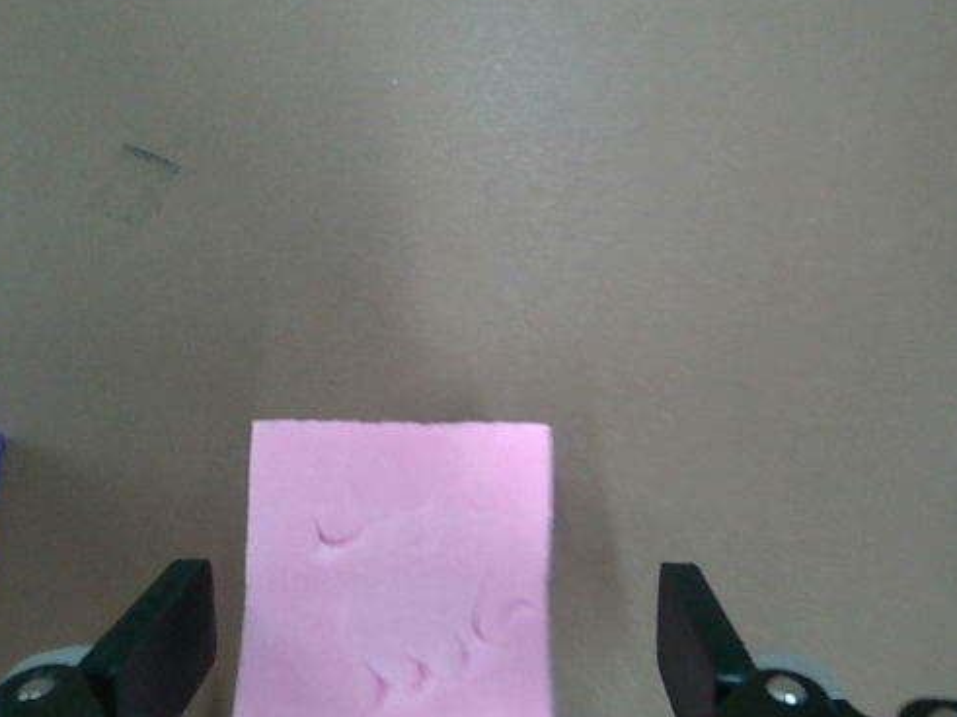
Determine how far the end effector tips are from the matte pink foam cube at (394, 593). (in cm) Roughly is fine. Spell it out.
three centimetres

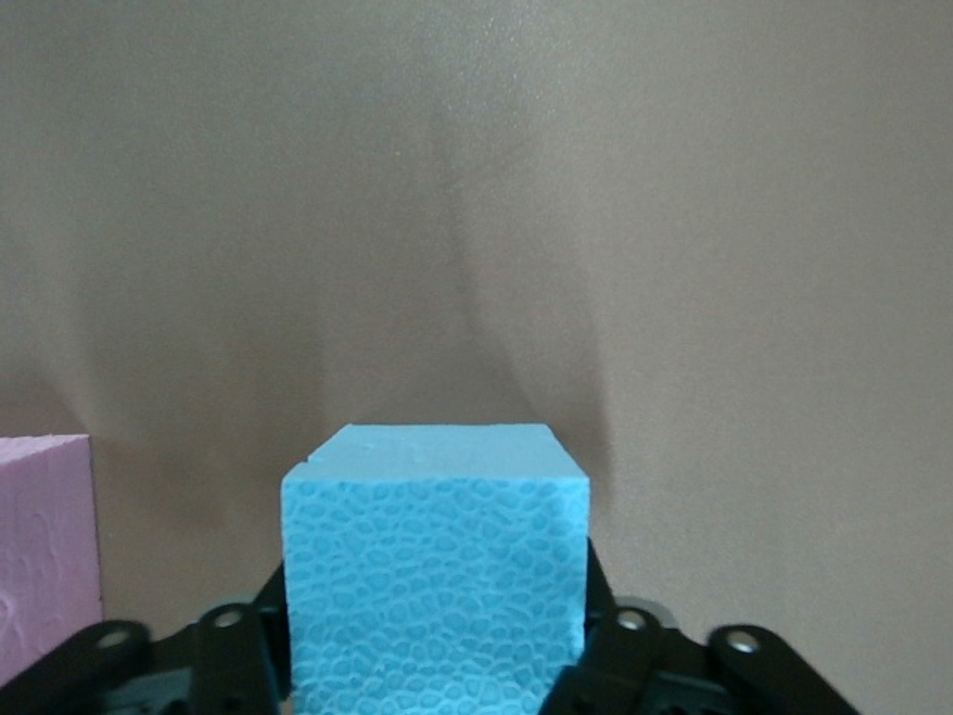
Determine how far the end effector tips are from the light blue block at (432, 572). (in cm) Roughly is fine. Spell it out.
six centimetres

